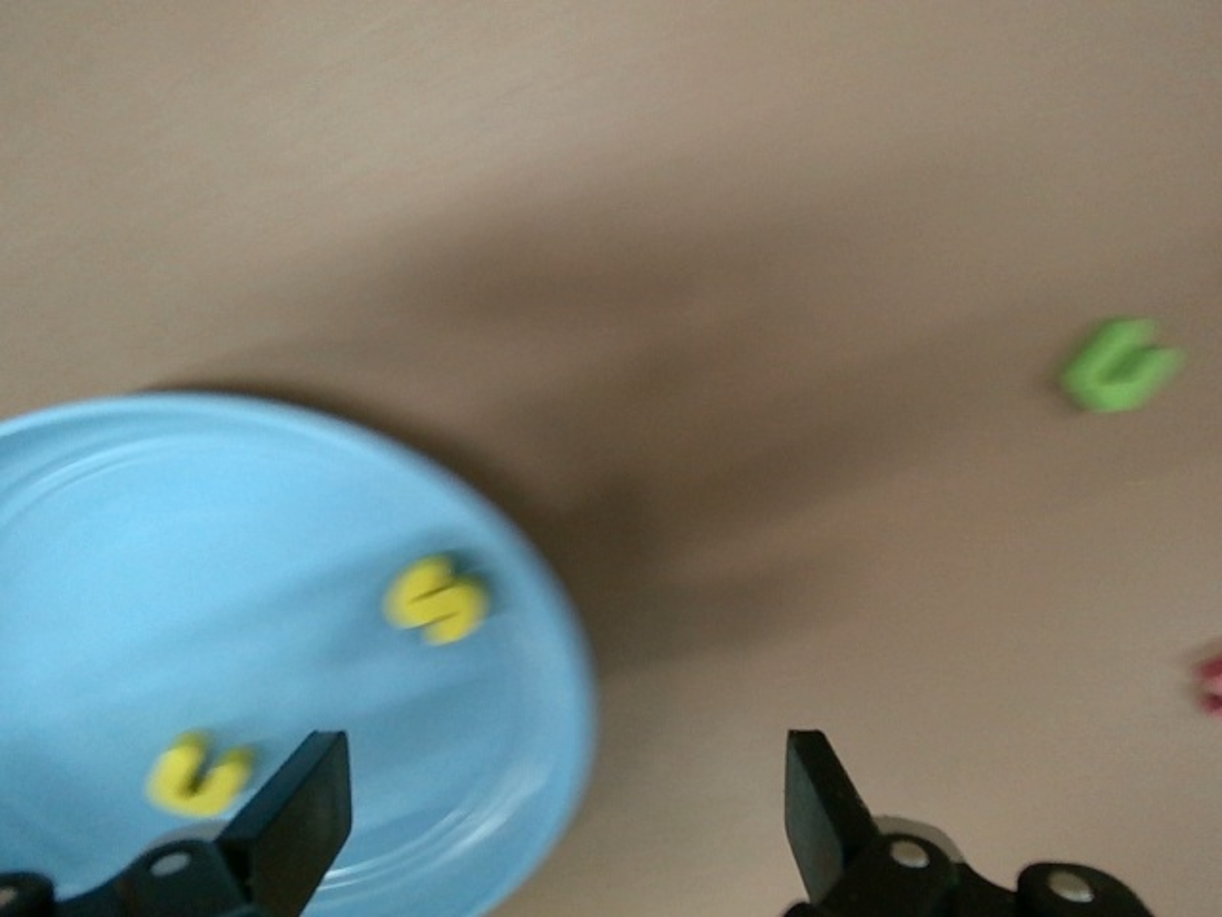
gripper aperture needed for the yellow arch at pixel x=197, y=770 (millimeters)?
25 mm.
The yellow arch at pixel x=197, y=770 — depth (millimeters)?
223 mm.
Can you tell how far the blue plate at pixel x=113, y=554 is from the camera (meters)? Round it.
0.20 m.
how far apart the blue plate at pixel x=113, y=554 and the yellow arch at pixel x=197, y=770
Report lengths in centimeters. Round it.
7 cm.
